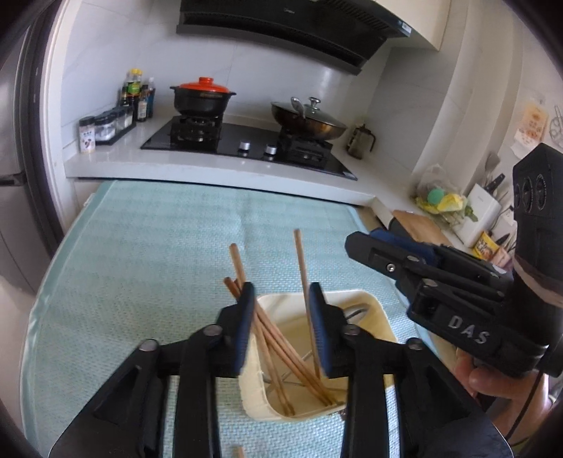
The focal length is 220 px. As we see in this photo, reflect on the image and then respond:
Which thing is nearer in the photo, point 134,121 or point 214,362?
point 214,362

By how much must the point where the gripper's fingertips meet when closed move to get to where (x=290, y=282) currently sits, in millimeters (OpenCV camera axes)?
(20, 56, 263)

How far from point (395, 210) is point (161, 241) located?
65.1cm

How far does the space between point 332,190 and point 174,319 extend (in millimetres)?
558

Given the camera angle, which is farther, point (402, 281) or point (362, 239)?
point (362, 239)

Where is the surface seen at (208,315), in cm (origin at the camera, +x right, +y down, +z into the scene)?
(-10.7, 12.3, 29.9)

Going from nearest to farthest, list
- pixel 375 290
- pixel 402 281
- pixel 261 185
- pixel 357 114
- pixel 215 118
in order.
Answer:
1. pixel 402 281
2. pixel 375 290
3. pixel 261 185
4. pixel 215 118
5. pixel 357 114

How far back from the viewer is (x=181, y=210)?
45.5 cm

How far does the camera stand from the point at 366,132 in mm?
986

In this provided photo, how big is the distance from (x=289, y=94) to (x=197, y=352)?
113.0cm

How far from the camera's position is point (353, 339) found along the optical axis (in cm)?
7.1

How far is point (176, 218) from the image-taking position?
434mm

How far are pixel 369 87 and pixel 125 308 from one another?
136.6cm

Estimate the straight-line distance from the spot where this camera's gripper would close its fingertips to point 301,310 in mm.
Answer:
114

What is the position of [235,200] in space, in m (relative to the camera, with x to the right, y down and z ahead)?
(-0.112, -0.082, 0.538)

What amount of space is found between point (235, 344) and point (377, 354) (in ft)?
0.17

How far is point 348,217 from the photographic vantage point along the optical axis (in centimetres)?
63.6

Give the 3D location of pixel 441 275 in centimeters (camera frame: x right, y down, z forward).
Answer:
(7.8, 2.1, 8.2)

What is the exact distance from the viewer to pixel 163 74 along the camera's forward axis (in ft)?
2.31

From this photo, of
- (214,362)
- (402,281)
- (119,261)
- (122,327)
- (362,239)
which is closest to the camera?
(214,362)

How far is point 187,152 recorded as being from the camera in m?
0.57

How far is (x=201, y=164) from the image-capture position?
530mm

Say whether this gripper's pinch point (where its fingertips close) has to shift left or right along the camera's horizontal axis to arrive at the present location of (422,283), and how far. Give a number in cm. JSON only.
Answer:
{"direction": "right", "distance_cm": 6.4}

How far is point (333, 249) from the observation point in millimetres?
504

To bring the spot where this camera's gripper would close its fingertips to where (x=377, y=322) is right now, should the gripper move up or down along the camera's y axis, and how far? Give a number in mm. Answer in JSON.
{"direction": "down", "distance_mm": 74}

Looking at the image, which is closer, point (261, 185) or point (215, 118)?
point (261, 185)

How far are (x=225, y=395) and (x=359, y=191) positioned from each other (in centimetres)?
67.0
